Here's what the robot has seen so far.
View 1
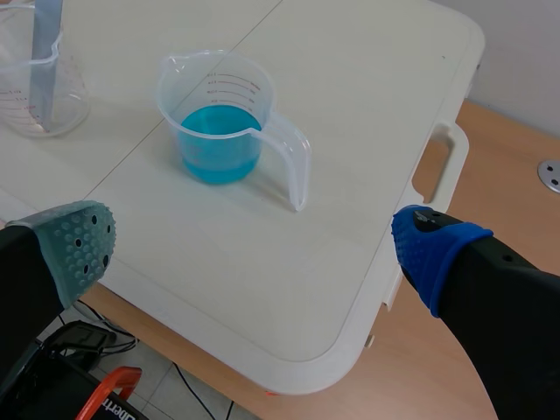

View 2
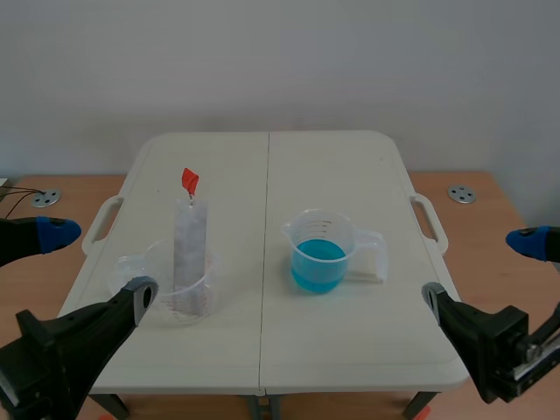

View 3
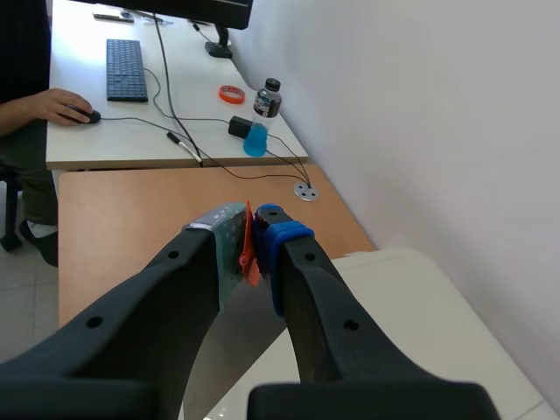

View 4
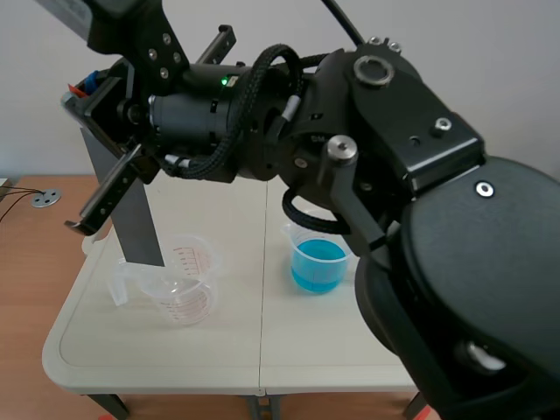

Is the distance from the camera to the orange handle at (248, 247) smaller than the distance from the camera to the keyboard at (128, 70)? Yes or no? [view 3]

Yes.

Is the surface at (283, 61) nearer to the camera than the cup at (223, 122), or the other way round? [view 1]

The cup at (223, 122).

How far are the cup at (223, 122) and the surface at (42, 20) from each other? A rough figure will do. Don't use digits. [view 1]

Eighteen centimetres.

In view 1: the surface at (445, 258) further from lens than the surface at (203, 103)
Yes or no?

No.

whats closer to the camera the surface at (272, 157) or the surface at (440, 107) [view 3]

The surface at (440, 107).

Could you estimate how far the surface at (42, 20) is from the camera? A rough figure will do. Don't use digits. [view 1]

Twenty-nine centimetres.

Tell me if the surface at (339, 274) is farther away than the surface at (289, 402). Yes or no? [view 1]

No.

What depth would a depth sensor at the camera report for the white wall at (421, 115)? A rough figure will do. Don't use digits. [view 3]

Seventy-three centimetres.

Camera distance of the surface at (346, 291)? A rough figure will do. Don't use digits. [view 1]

Twenty-eight centimetres.

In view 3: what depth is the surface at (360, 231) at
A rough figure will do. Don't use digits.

Ninety-one centimetres.

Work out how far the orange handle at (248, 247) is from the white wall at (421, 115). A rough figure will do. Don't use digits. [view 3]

Seventy-one centimetres.

